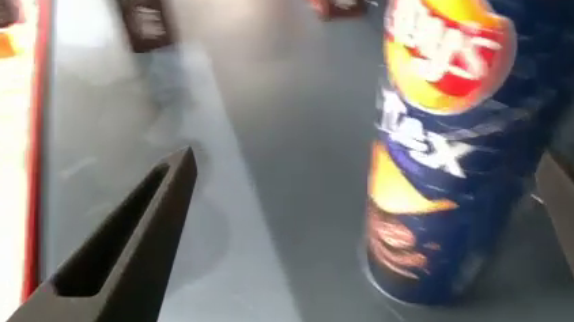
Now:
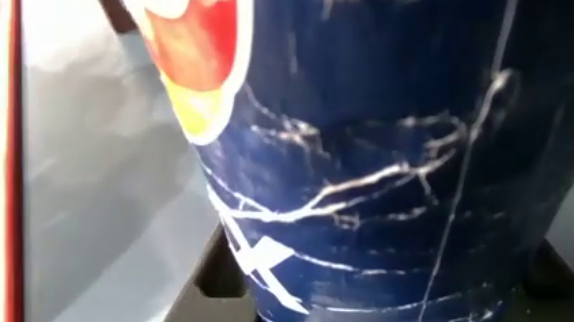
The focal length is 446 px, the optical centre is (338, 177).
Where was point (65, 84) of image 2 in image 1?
[85, 89]
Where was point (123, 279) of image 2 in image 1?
hidden
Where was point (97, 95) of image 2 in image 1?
[112, 100]
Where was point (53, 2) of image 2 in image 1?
[79, 20]
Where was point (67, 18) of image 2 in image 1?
[90, 34]
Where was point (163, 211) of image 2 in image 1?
hidden
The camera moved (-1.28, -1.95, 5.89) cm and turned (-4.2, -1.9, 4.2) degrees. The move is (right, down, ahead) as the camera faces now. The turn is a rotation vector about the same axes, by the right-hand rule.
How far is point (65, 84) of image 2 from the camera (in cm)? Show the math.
Match in image 1: (85, 89)
Lens distortion: small
With the camera's turn undone = (85, 89) rotated by (4.2, 1.9, -4.2) degrees = (94, 75)
Parallax in x = 94 - 65 = 29 px
Pixels from centre = 94 - 338 = -244 px
Depth = (focal length × move right - pixels from centre × move ahead) / parallax = (446 × (-1.28) - (-244) × 5.89) / 29 = (-570.88 - (-1437.16)) / 29 = 866.28 / 29 = 29.9 cm
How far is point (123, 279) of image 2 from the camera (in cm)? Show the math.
Match in image 1: hidden, so can't triangulate
Depth ≈ 21.8 cm
